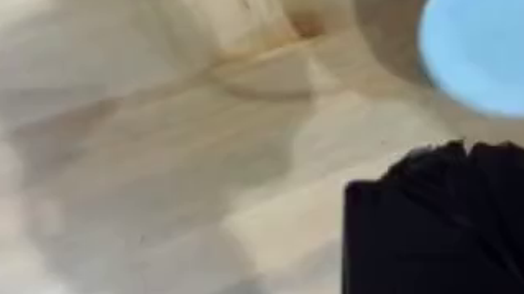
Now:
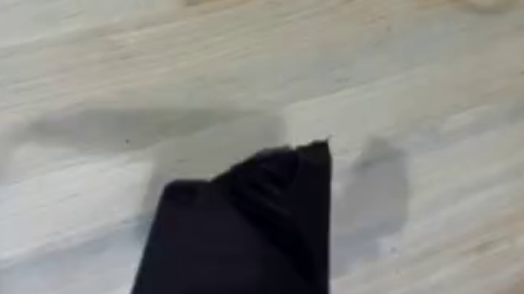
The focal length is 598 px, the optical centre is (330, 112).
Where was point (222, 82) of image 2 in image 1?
[255, 159]
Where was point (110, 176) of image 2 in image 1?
[124, 285]
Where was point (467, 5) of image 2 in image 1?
hidden
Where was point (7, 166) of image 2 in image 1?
out of view
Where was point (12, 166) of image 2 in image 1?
out of view
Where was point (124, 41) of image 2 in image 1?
[135, 119]
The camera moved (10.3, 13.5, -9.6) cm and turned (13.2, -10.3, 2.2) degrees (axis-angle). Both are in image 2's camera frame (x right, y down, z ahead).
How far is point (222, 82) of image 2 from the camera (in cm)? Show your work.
In image 1: (255, 159)
Lens distortion: small
Corrected for the turn = (255, 159) rotated by (-13.2, 10.3, -2.2) degrees = (367, 303)
Shift in y = 303 - 82 = 221 px
Pixels from centre = 303 - 112 = 191 px
Depth = (focal length * move down - pixels from centre * move ahead) / shift = (598 * 13.5 - 191 * (-9.6)) / 221 = (8073 - (-1833.6)) / 221 = 9906.6 / 221 = 44.8 cm
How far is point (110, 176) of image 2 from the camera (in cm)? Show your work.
In image 1: (124, 285)
Lens distortion: small
Corrected for the turn = (124, 285) rotated by (-13.2, 10.3, -2.2) degrees = (234, 442)
Shift in y = 442 - 176 = 266 px
Pixels from centre = 442 - 112 = 330 px
Depth = (focal length * move down - pixels from centre * move ahead) / shift = (598 * 13.5 - 330 * (-9.6)) / 266 = (8073 - (-3168)) / 266 = 11241 / 266 = 42.3 cm
